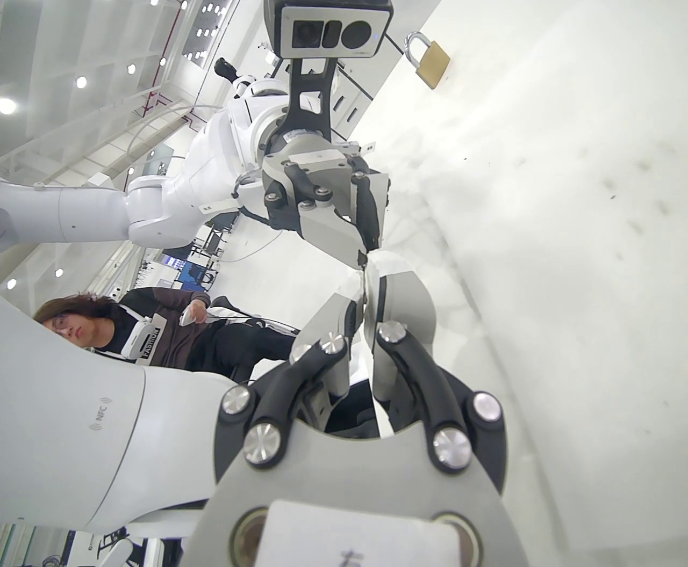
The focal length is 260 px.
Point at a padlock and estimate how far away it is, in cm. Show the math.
Pixel: (433, 64)
Opposite edges: (415, 67), (438, 45)
Apparent size = √((438 - 415)² + (67 - 45)²) = 32 px
True size ≈ 4.0 cm
Distance = focal length × true size / apparent size = 260 × 4.0 / 32 = 32.5 cm
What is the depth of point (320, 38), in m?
0.141
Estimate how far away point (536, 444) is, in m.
0.121
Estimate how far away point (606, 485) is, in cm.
9.6
